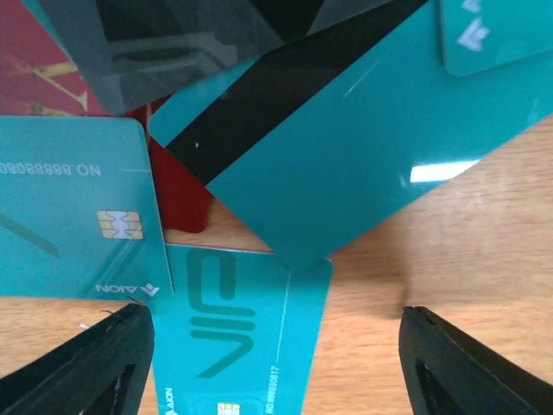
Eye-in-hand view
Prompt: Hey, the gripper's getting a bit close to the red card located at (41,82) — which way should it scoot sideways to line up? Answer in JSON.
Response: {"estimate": "left"}

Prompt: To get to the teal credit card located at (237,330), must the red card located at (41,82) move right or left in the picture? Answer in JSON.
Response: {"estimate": "right"}

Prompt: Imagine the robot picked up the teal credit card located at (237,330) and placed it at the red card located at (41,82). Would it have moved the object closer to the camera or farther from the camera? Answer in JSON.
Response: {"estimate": "closer"}

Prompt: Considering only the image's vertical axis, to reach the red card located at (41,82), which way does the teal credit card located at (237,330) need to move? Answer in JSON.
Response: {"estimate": "up"}

